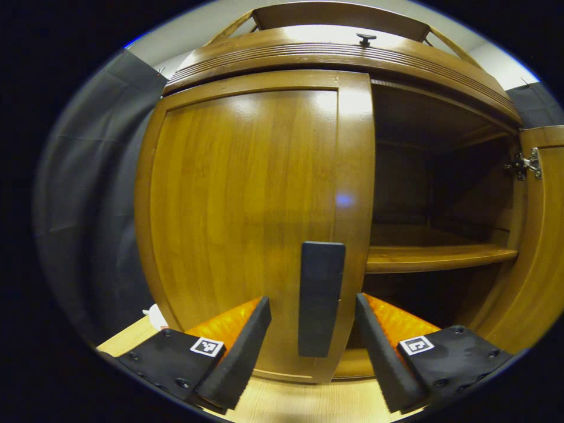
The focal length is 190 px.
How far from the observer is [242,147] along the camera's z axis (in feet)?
0.416

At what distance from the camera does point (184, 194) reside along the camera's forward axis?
139mm

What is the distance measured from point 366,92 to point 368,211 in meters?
0.099

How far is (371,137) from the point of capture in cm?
10.3

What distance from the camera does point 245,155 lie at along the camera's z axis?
0.126 meters

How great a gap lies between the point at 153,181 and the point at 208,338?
0.152 m

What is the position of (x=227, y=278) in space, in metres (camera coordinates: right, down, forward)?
(-0.045, 0.059, 0.136)

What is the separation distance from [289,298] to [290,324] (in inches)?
1.20

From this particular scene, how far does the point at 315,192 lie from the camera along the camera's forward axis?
11.7 cm

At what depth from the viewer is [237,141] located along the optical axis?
12.7 centimetres

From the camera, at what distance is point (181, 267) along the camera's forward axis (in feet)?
0.482

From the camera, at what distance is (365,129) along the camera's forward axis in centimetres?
10.4

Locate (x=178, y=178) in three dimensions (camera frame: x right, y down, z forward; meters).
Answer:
(-0.088, -0.031, 0.140)

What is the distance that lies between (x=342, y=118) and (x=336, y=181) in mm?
50

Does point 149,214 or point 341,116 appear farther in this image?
point 149,214

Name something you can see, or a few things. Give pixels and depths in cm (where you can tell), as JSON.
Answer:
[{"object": "dark upright handle", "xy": [321, 296], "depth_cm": 11.5}, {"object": "shelf", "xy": [436, 255]}, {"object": "small knob", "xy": [366, 39]}]
